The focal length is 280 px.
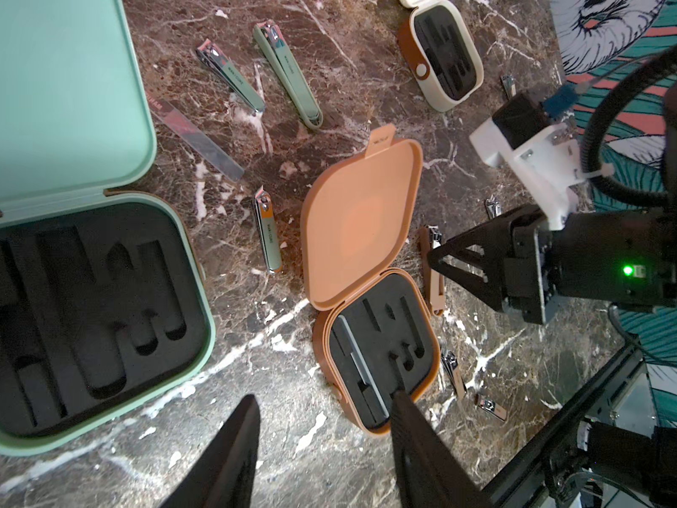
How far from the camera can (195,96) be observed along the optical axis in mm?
198

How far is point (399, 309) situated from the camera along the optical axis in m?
0.259

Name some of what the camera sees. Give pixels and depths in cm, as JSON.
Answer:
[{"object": "file", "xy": [197, 132], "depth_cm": 19.4}]

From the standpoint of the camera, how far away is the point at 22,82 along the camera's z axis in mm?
115

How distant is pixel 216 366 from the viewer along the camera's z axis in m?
0.189

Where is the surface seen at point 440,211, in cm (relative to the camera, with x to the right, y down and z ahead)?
(11.4, -4.5, 32.8)

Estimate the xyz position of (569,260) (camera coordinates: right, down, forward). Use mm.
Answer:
(155, 4, 200)

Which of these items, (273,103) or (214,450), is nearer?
(214,450)

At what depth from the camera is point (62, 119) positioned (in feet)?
0.421

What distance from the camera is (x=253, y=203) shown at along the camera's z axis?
0.211m

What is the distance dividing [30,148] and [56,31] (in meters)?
0.051

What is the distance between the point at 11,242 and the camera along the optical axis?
0.132 meters

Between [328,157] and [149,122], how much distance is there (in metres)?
0.142

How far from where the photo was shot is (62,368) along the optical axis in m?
0.139

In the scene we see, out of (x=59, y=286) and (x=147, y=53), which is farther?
(x=147, y=53)

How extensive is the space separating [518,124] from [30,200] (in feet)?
0.947

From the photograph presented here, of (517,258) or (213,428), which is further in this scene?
(517,258)

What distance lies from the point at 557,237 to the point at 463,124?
0.711 ft
